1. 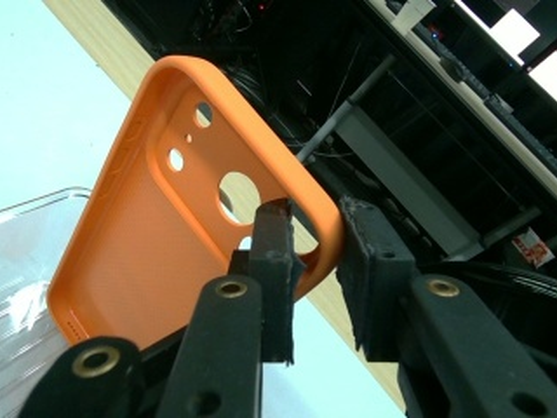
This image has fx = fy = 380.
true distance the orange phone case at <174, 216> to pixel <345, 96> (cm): 171.9
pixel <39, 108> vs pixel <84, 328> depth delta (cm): 8.5
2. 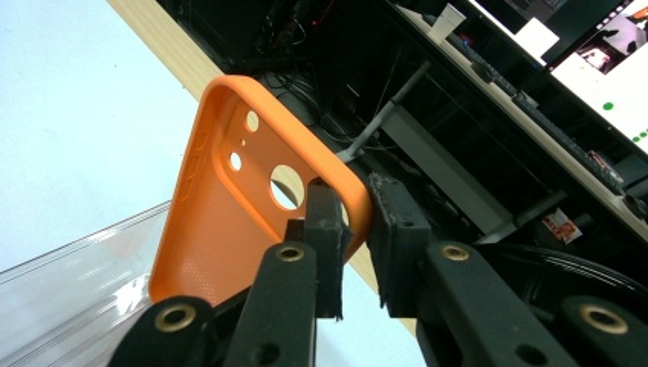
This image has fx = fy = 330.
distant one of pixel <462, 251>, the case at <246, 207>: case at <246, 207>
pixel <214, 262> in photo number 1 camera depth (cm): 11.2
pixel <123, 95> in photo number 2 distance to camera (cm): 28.9
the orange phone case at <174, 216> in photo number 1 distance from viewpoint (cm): 11.8
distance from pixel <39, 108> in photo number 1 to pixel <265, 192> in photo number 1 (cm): 24.1
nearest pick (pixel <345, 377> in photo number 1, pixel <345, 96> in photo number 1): pixel <345, 377> in photo number 1
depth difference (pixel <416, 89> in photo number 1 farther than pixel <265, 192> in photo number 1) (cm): 139.8
